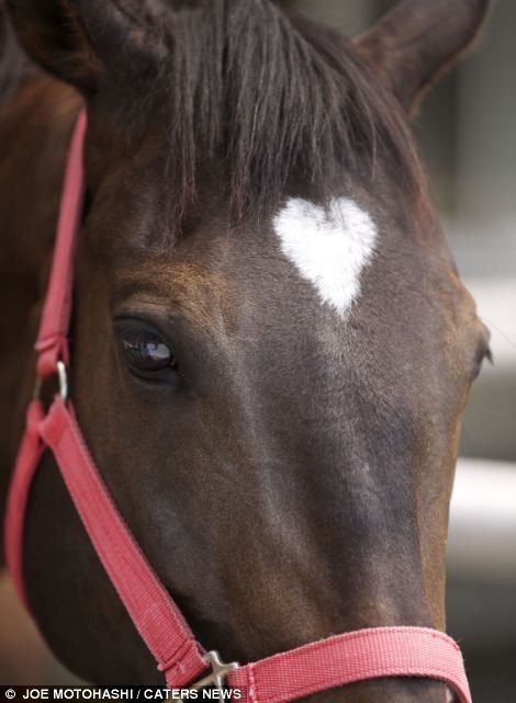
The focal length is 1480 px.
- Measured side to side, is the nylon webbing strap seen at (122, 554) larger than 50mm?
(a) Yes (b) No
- b
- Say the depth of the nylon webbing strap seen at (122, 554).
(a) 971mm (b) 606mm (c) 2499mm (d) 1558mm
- a
